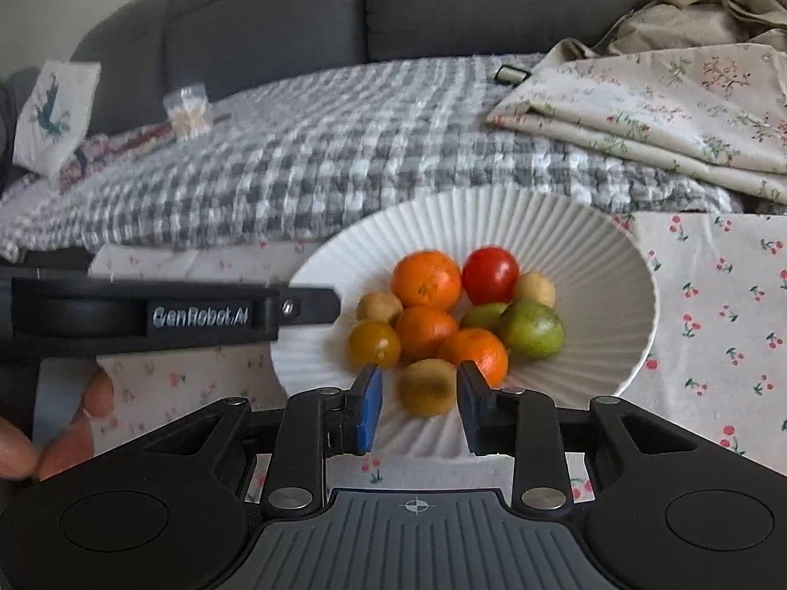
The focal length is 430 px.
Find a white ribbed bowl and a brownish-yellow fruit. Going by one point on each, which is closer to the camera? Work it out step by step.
White ribbed bowl: at (609, 308), depth ≈ 21.3 cm
Brownish-yellow fruit: at (425, 387), depth ≈ 18.4 cm
Compare the depths: 18.4 < 21.3
Closer to the camera: brownish-yellow fruit
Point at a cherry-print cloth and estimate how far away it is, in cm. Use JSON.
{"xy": [765, 330], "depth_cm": 19.6}
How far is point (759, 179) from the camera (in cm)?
26.0
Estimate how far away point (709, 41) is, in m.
0.39
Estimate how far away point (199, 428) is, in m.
0.08
